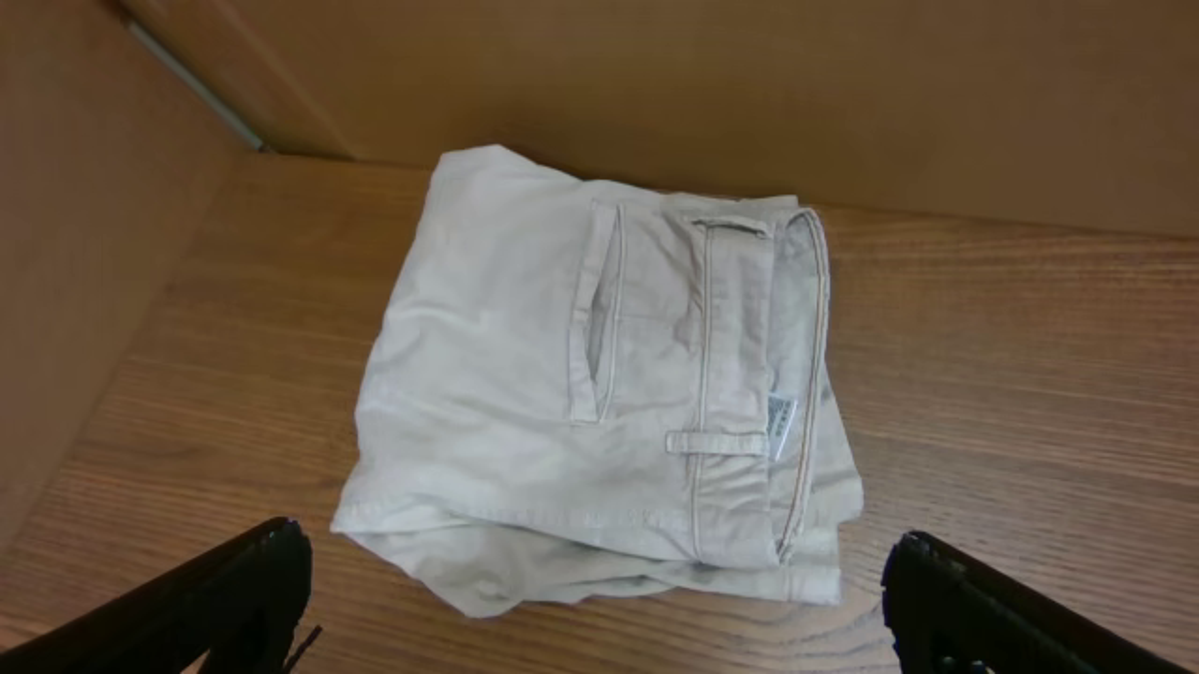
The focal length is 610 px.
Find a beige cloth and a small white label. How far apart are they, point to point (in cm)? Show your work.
Beige cloth: pixel (606, 324), depth: about 37.3 cm
Small white label: pixel (780, 405), depth: about 34.9 cm
Difference across the image: about 11.0 cm
Depth difference = 37.3 - 34.9 = 2.4 cm
Total distance = sqrt(difference across the image^2 + depth difference^2) = sqrt(11.0^2 + 2.4^2) = 11.3 cm
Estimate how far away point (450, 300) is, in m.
0.385
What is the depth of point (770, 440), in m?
0.342
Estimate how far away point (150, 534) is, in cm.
39.1
